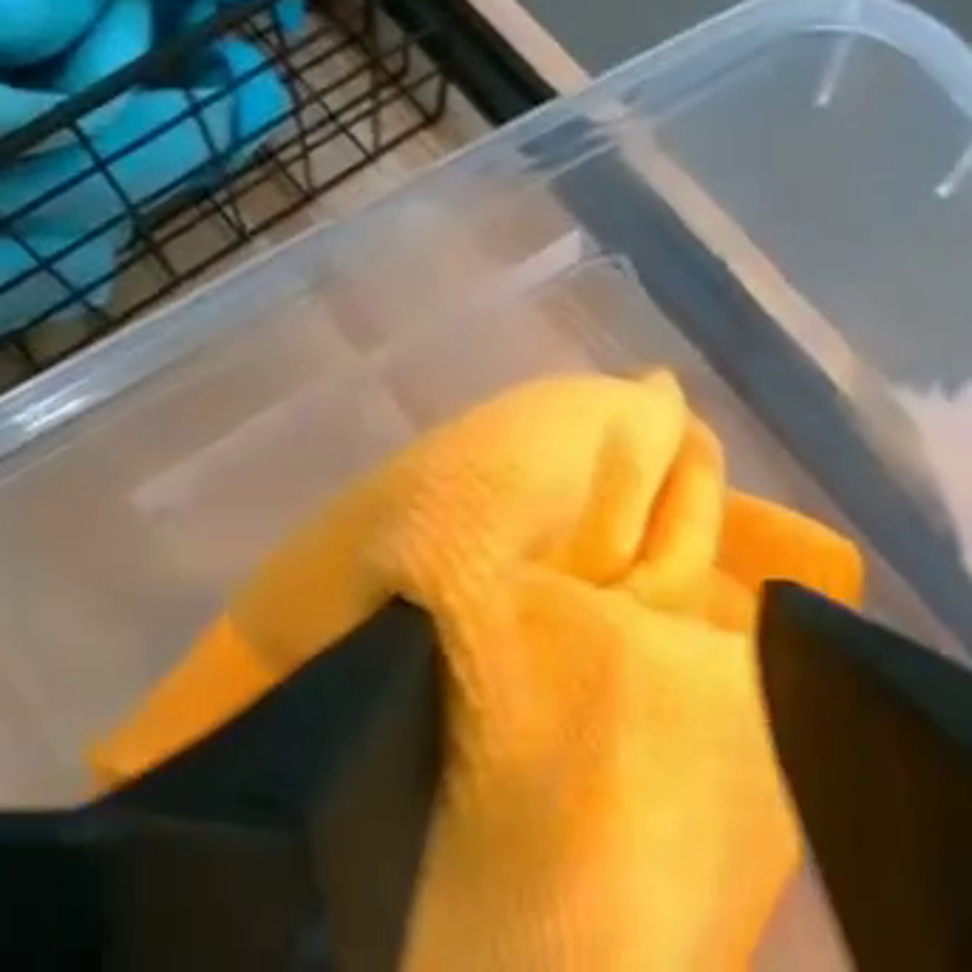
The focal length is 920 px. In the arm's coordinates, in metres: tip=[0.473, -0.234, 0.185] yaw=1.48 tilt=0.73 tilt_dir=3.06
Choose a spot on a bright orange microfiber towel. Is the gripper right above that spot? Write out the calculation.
Bright orange microfiber towel: at (539, 619)
Spot straight below the gripper: (612, 637)
Error right in the picture ≈ -0.009 m
Error up in the picture ≈ 0.001 m
Picture right, in the arm's axes = (cos(yaw), sin(yaw)) = (cos(1.48), sin(1.48)) = (0.091, 0.996)
Picture up, in the arm's axes = (-sin(yaw), cos(yaw)) = (-0.996, 0.091)
Move = error right × picture right + error up × picture up = -0.009 × (0.091, 0.996) + 0.001 × (-0.996, 0.091) = (-0.002, -0.009) m
Goal = tip + move = (0.473, -0.234) + (-0.002, -0.009) = (0.471, -0.243) m
Length of the move = √((-0.002)² + (-0.009)²) = 0.009 m
Lined up (within 0.02 m)? 0.009 < 0.02, so yes
